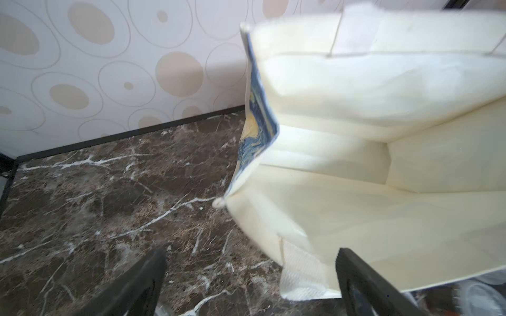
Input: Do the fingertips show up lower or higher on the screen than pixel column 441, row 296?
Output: In the photo, the fingertips appear higher than pixel column 441, row 296.
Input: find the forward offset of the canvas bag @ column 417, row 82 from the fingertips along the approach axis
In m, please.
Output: The canvas bag @ column 417, row 82: 0.140 meters.
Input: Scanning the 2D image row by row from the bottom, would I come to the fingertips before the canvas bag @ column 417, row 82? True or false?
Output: True.
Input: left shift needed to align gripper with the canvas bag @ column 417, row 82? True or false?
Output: False
